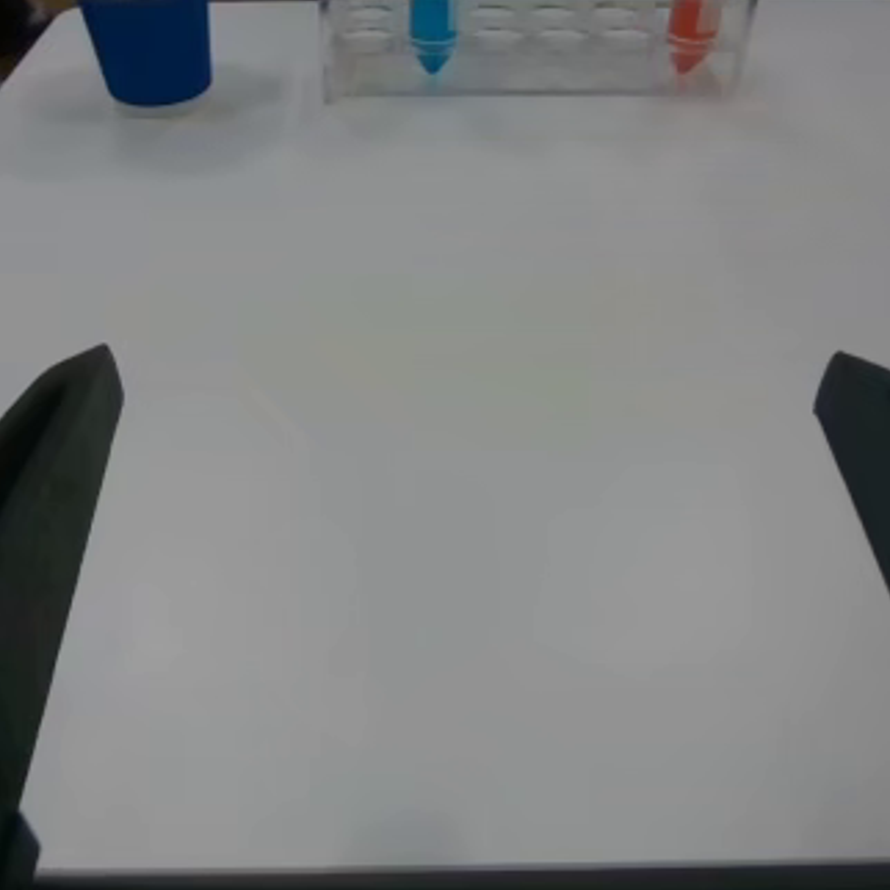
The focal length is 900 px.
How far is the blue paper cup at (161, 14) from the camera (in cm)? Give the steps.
Physical size ≈ 6.4 cm
Opposite edges: (84, 18), (208, 13)
Size in pixels = √((208 - 84)² + (18 - 13)²) = 124 px
Distance = focal length · physical size / size in pixels = 900 · 6.4 / 124 = 46.5 cm
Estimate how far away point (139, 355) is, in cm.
35.0
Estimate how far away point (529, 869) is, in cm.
21.1
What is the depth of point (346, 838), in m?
0.217
